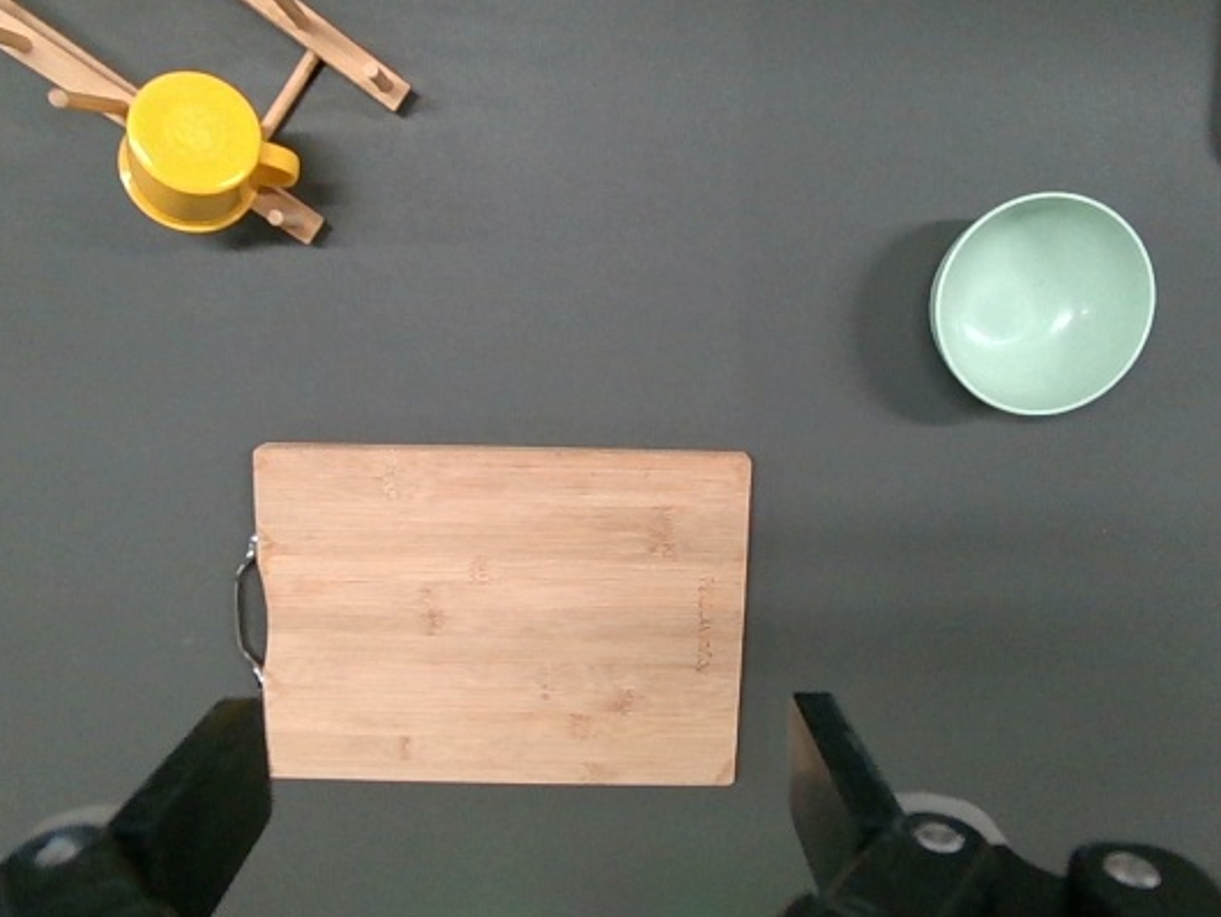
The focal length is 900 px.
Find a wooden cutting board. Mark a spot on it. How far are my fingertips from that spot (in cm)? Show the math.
Where the fingertips would meet: at (531, 752), depth ≈ 16.4 cm
Wooden cutting board: at (496, 614), depth ≈ 61.1 cm
Ahead = object depth - fingertip depth = 61.1 - 16.4 = 44.7 cm
Right of the fingertips ≈ -5.2 cm
Down from the fingertips ≈ 7.4 cm
Distance = √(ahead² + right² + down²) = √(44.7² + (-5.2)² + 7.4²) = 45.6 cm
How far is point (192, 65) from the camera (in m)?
0.564
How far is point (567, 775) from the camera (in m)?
0.631
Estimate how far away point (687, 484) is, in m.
0.595
